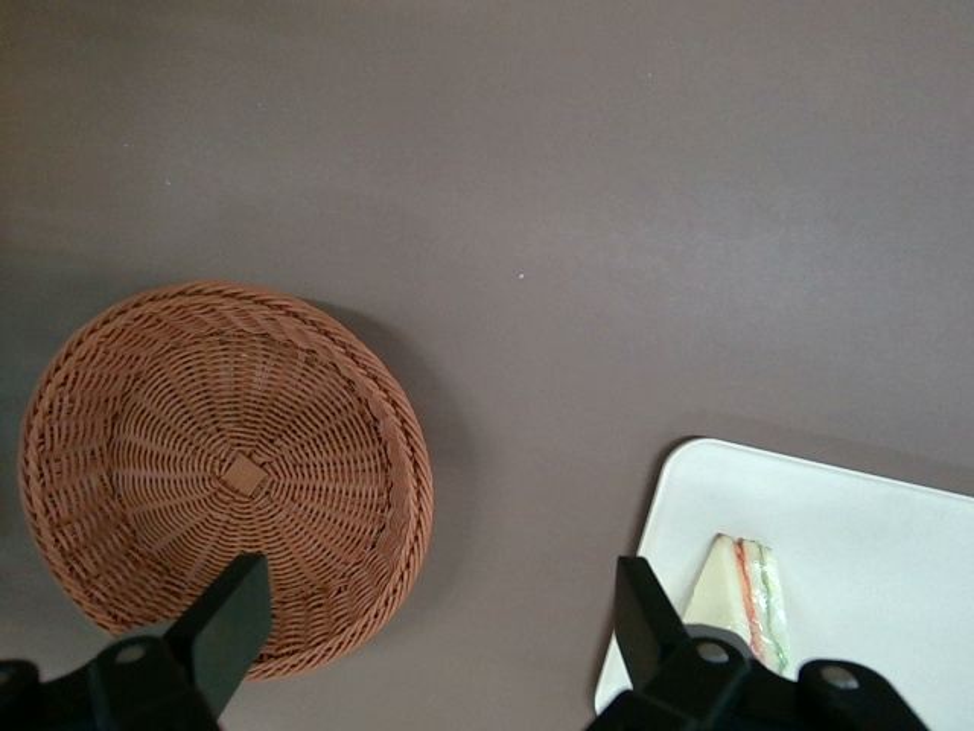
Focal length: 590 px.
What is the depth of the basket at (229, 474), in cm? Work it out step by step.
Real span ~ 28.8 cm
Edges: (27, 409), (428, 538)
Span in the image = sqrt((428 - 27)**2 + (538 - 409)**2) = 421 px
Distance = focal length * real span / span in the image = 590 * 28.8 / 421 = 40.4 cm
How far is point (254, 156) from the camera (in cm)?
42.3
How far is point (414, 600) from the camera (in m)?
0.48
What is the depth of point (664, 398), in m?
0.45
